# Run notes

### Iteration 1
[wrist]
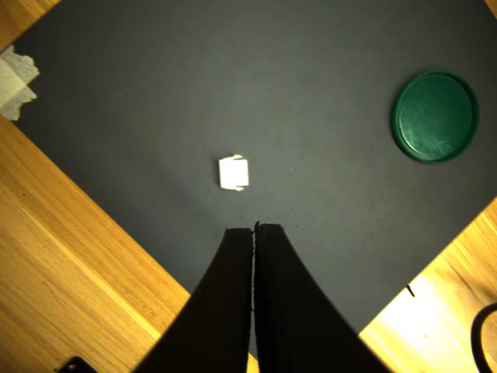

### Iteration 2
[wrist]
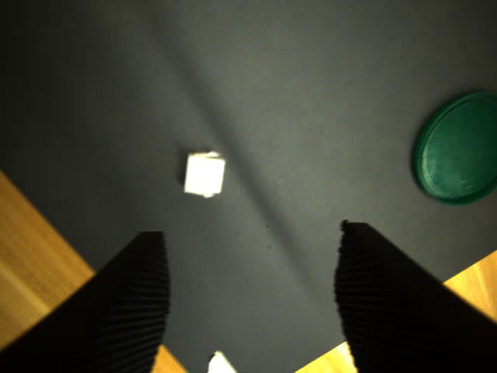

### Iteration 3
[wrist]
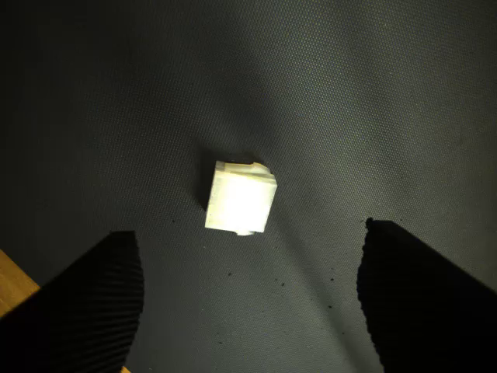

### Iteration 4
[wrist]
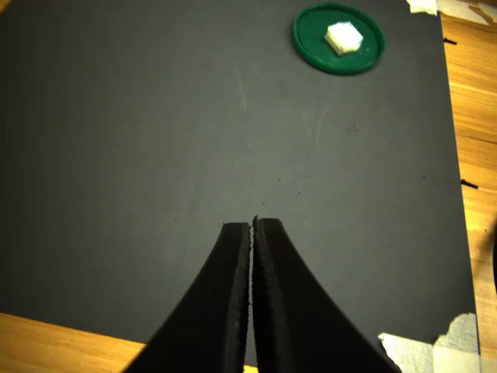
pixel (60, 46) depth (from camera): 397mm
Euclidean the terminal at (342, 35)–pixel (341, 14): 38mm
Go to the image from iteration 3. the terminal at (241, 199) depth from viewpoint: 181mm
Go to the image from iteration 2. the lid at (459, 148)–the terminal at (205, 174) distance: 168mm
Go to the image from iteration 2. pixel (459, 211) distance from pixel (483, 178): 27mm
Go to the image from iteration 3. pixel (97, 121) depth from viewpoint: 176mm
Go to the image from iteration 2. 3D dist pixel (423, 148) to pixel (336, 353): 173mm
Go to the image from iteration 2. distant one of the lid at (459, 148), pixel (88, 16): the lid at (459, 148)
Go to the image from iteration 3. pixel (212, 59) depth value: 170mm
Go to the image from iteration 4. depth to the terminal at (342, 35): 426mm
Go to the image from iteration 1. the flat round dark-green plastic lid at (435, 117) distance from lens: 381mm
